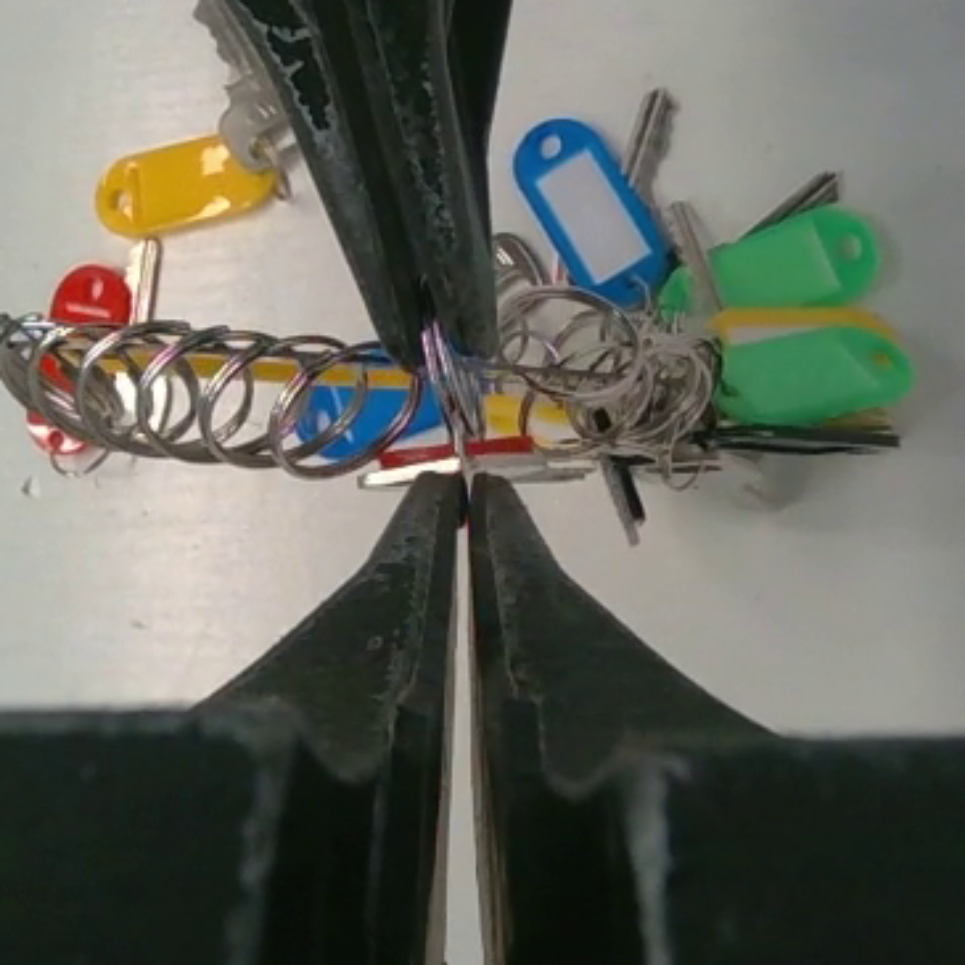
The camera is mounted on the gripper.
Working rightmost-first in the camera view, which should be grasped before the other, the yellow-tagged key at pixel (173, 186) or the blue tag at pixel (601, 226)?
the blue tag
If the robot turns its camera a little to the right, does the yellow-tagged key at pixel (173, 186) move toward the middle of the view?
no
